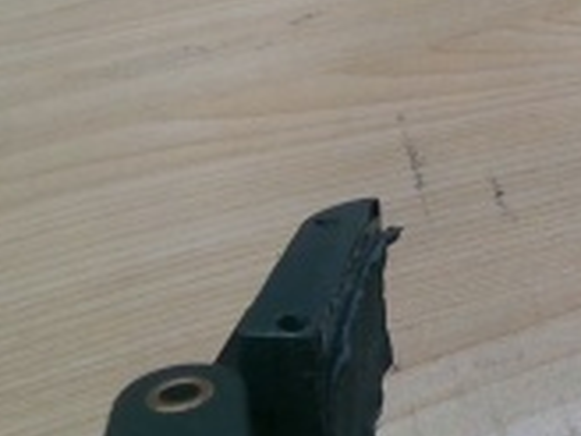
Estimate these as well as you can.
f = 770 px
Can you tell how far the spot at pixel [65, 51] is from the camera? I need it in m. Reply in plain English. The spot at pixel [65, 51] has a depth from the camera of 0.285 m.
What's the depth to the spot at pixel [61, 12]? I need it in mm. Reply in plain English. From where the picture was taken, the spot at pixel [61, 12] is about 298 mm away.
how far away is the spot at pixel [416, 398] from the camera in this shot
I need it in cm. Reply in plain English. The depth of the spot at pixel [416, 398] is 18.7 cm.
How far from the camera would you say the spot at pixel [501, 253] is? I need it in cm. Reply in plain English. The spot at pixel [501, 253] has a depth from the camera of 20.4 cm.
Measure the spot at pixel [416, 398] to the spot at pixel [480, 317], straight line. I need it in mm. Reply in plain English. The spot at pixel [480, 317] lies at a distance from the spot at pixel [416, 398] of about 27 mm.
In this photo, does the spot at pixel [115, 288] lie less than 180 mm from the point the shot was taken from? No
